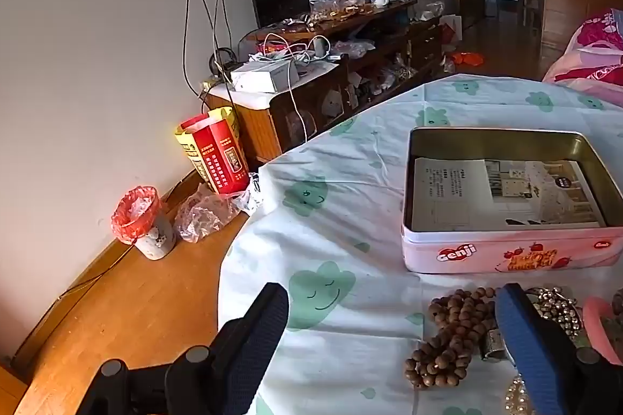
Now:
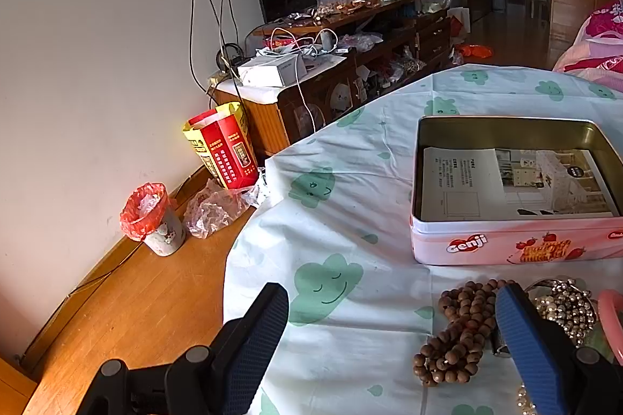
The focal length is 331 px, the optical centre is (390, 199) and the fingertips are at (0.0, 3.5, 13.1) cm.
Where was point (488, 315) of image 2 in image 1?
[477, 321]
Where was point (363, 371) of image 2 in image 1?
[357, 374]
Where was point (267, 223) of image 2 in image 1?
[262, 231]
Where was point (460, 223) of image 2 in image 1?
[450, 233]
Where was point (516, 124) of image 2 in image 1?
[505, 135]
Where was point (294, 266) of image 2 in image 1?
[288, 273]
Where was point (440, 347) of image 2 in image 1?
[430, 352]
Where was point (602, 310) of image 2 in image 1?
[587, 317]
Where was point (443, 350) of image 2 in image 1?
[433, 355]
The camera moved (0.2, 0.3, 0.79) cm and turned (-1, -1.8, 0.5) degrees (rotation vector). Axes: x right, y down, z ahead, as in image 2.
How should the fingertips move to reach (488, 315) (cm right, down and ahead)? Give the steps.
In image 1: (477, 321)
Lens distortion: small
Without the rotation = (477, 321) rotated by (1, 1.8, -0.5) degrees = (489, 315)
Shift in x = 489 - 488 = 1 px, too small to triangulate
Estimated depth ≈ 19.3 cm
Right of the camera ≈ 6.2 cm
Down from the camera ≈ 7.3 cm
From the fingertips = (right, down, depth) - fingertips = (6.2, 7.3, 19.3) - (0.0, 3.5, 13.1) = (6.2, 3.8, 6.2) cm
Between the fingers? no
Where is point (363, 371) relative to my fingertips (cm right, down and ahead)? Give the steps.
In image 1: (357, 374)
Lens distortion: too large to triangulate
Estimated depth ≈ 18.2 cm
Right of the camera ≈ -1.6 cm
Down from the camera ≈ 10.5 cm
From the fingertips = (right, down, depth) - fingertips = (-1.6, 10.5, 18.2) - (0.0, 3.5, 13.1) = (-1.6, 7.0, 5.1) cm
Between the fingers? no
